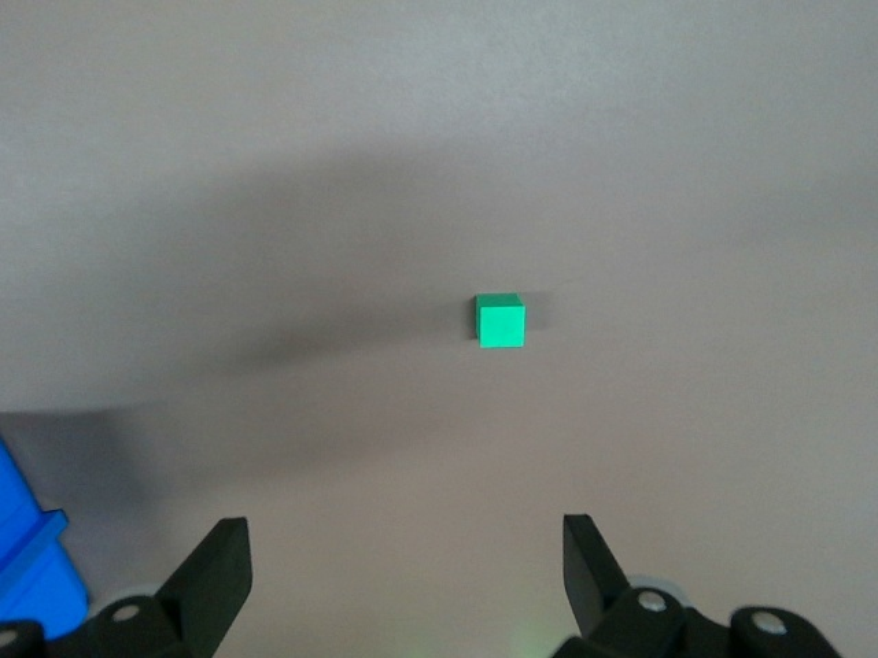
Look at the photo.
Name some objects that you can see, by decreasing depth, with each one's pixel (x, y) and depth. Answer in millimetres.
1. blue plastic bin: [39, 581], 488 mm
2. green cube: [500, 317], 422 mm

